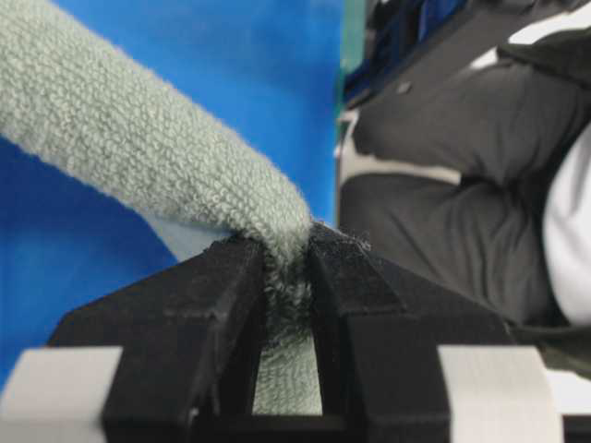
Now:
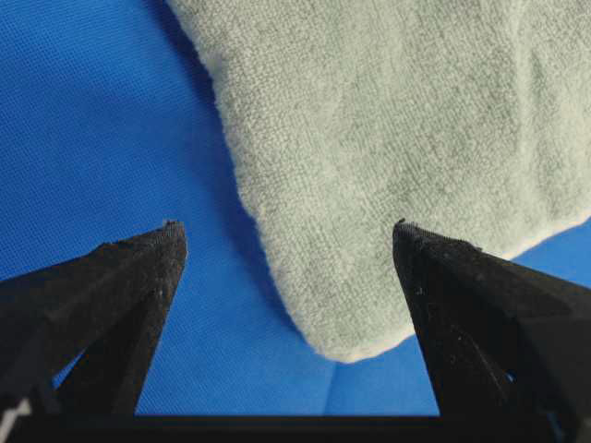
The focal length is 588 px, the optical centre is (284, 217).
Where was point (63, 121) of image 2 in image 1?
out of view
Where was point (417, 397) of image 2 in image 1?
out of view
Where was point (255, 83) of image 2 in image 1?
out of view
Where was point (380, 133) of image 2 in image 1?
out of view
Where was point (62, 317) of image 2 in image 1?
on the gripper
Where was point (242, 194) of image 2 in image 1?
out of view
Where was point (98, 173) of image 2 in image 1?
out of view
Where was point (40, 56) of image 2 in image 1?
out of view
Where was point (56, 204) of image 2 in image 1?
out of view
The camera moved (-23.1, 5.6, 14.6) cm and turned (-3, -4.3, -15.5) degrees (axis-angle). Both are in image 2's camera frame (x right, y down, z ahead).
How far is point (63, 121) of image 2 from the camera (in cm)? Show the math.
Match in image 1: out of view, so can't triangulate
Depth by eye ≈ 24.6 cm
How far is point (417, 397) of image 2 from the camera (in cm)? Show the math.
Match in image 1: out of view, so can't triangulate
Depth by eye ≈ 28.4 cm
